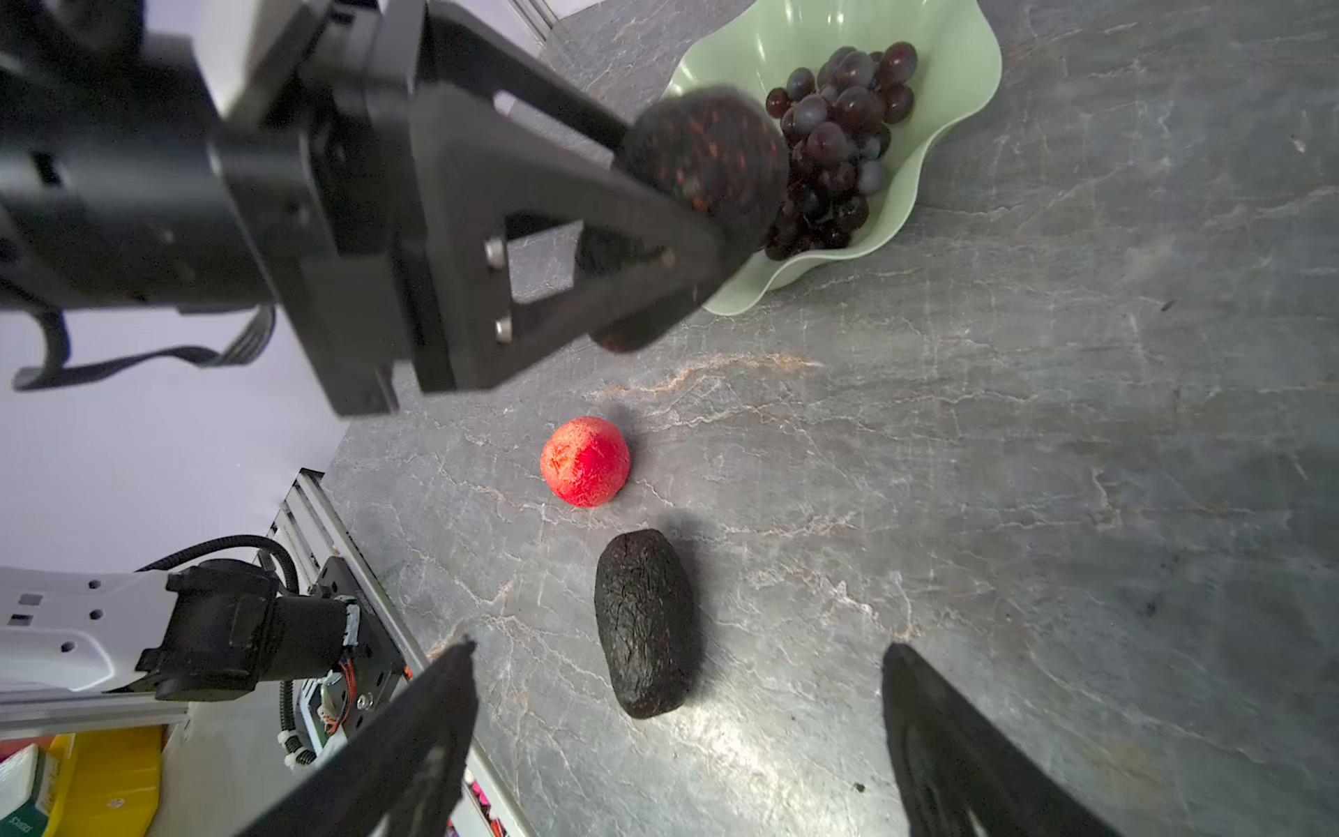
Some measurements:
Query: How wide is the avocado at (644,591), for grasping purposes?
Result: about 2.0 in
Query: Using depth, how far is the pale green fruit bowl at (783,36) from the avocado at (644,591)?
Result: about 13.6 in
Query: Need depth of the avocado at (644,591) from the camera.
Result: about 9.4 in
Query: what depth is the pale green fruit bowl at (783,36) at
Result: about 12.6 in
